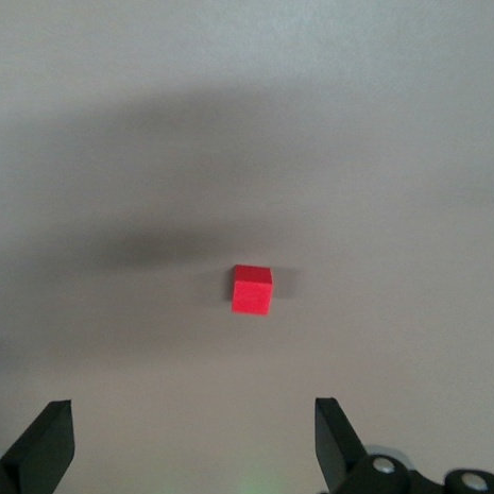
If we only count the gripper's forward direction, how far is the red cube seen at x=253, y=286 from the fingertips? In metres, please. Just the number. 0.222
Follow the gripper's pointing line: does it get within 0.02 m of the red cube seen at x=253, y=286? no
